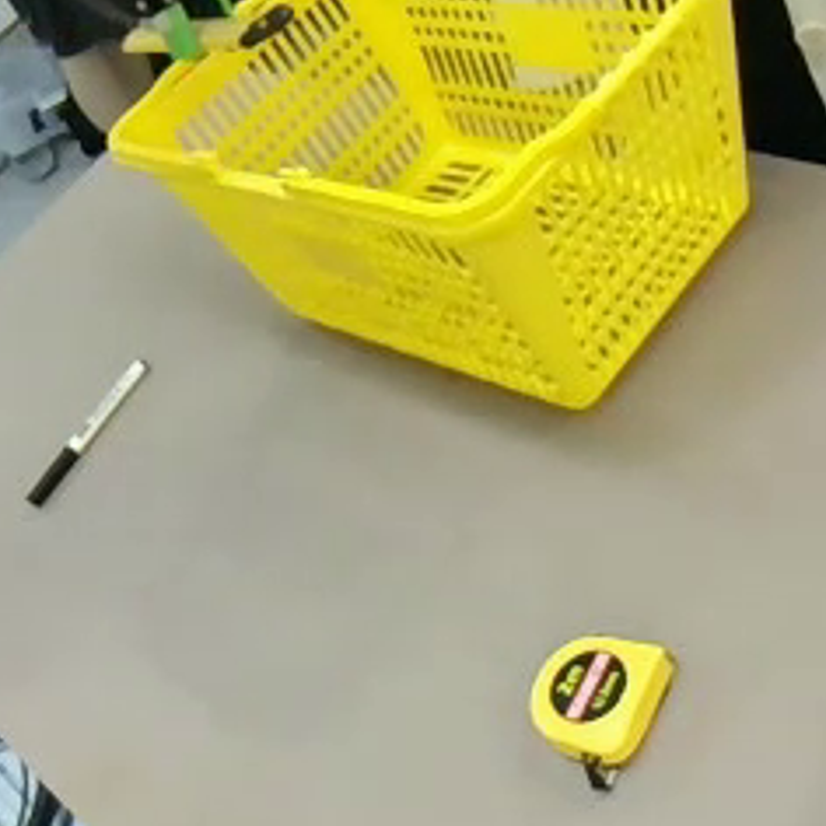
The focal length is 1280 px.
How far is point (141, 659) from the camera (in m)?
0.84
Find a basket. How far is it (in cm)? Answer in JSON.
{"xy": [439, 236], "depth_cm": 61.3}
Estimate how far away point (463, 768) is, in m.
0.66
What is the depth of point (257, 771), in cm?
72.8
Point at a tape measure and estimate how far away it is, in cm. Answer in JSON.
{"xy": [596, 698], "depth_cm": 58.2}
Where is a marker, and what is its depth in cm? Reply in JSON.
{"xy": [75, 453], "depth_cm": 99.5}
